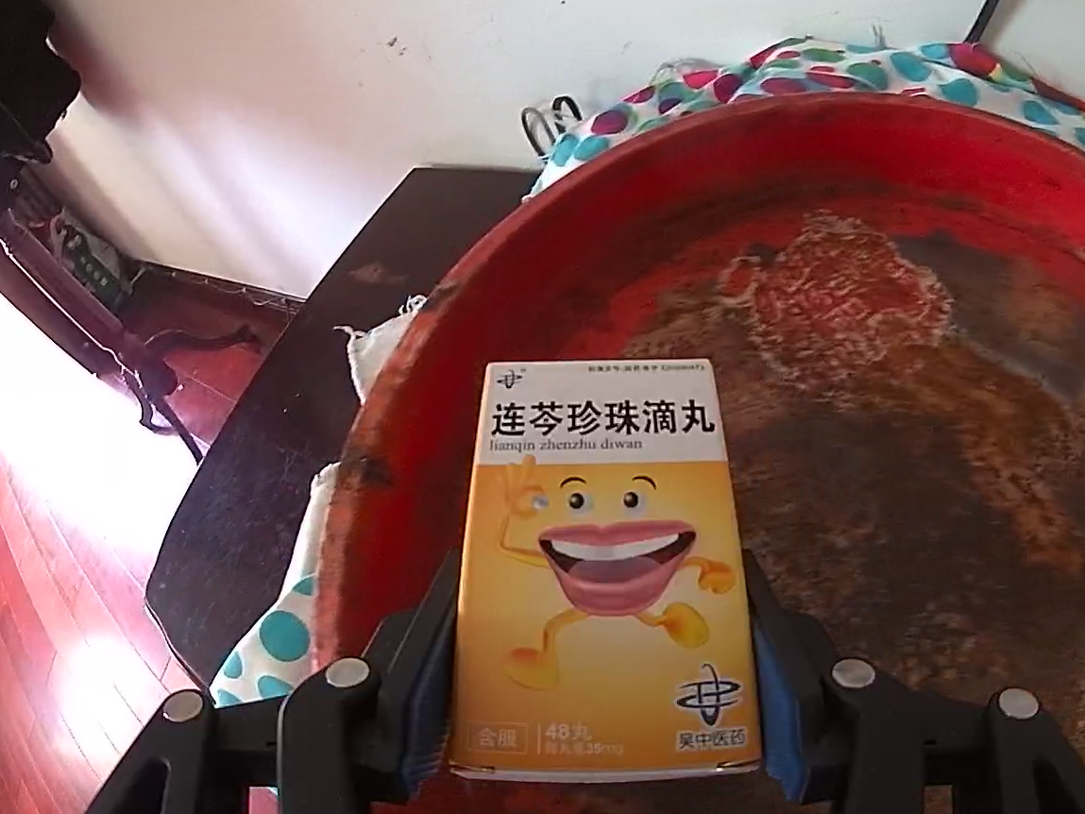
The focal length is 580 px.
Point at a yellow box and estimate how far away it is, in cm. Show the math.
Pixel: (601, 608)
Endpoints: (461, 572), (741, 569)
Size in the image = sqrt((741 - 461)^2 + (572 - 569)^2) = 280 px
True size: about 5.0 cm
Distance from the camera = focal length * true size / size in the image = 580 * 5.0 / 280 = 10.4 cm
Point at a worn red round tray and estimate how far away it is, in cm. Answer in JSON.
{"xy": [1025, 446], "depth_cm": 14.2}
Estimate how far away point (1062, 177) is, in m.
0.158
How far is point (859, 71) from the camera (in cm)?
24.5
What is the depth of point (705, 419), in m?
0.117
